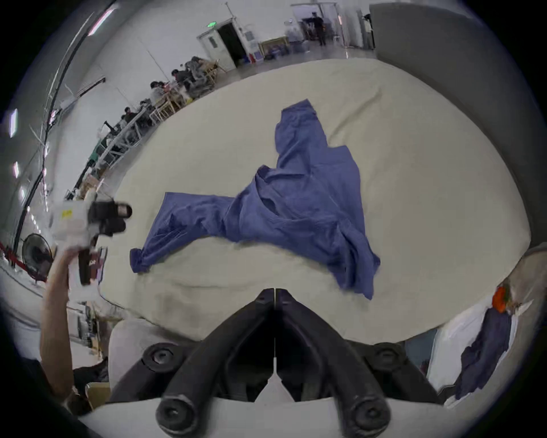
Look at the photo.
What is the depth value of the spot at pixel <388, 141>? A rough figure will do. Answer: 29 cm
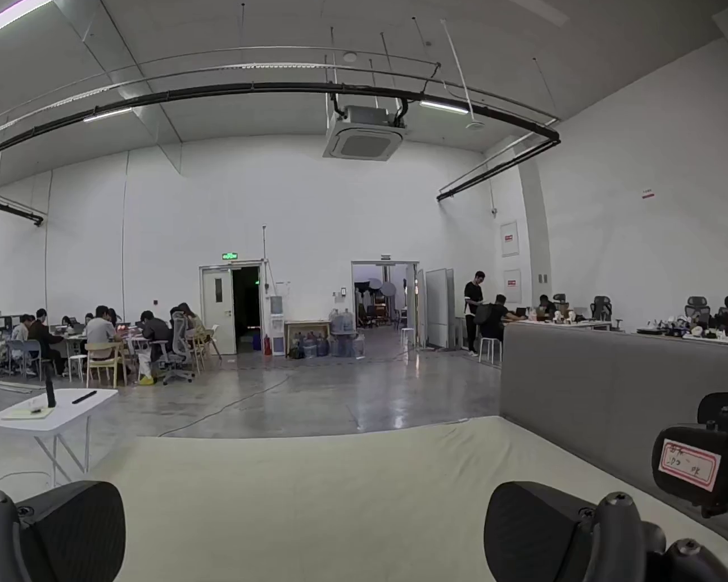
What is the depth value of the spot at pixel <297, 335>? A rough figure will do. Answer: 669 cm
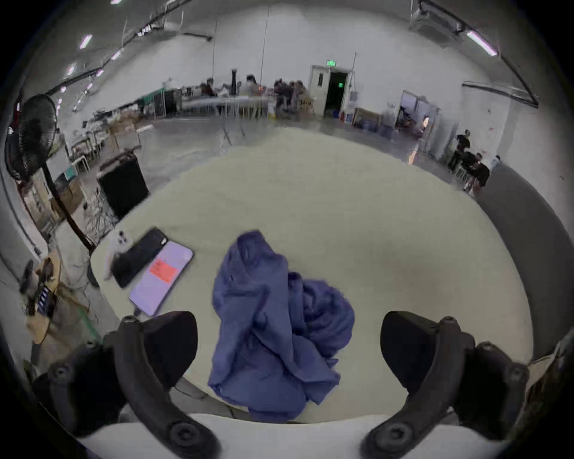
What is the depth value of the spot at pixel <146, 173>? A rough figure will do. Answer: 157 cm
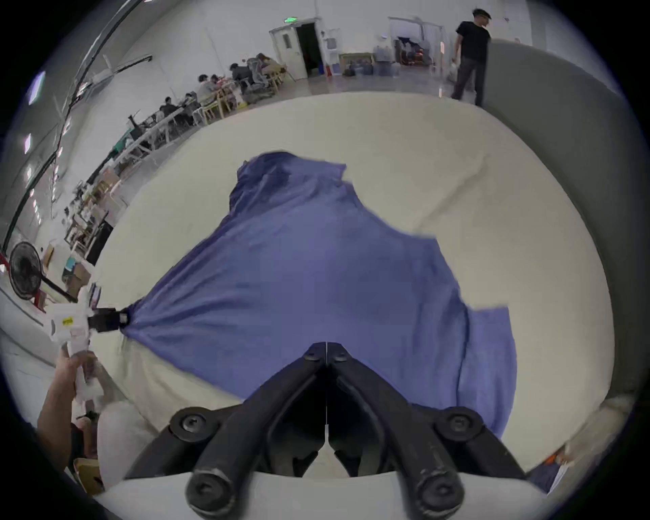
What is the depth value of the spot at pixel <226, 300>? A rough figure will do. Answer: 28 cm
